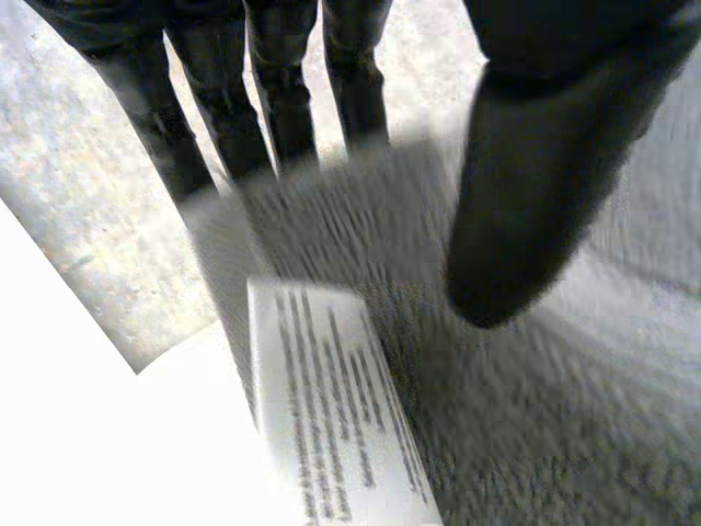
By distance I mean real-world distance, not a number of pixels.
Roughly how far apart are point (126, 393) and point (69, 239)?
180 millimetres

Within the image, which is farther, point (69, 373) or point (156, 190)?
point (156, 190)

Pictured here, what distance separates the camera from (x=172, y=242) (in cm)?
48.6

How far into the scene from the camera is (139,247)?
1.576 ft

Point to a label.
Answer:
(328, 406)

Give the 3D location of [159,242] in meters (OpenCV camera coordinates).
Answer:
(-0.217, -0.027, 0.484)

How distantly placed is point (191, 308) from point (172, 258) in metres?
0.063

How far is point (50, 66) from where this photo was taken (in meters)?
0.434

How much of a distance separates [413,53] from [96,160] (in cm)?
37.1

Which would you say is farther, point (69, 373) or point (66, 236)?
point (66, 236)

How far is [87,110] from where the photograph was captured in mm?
447

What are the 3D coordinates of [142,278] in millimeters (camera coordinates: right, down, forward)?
(-237, 14, 487)

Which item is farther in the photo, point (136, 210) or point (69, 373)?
point (136, 210)

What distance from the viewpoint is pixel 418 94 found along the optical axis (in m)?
0.504

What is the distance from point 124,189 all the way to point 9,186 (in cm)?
11.2

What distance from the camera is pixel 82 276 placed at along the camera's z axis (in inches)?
18.71

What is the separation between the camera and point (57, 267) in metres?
0.468

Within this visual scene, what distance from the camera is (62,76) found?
437 mm
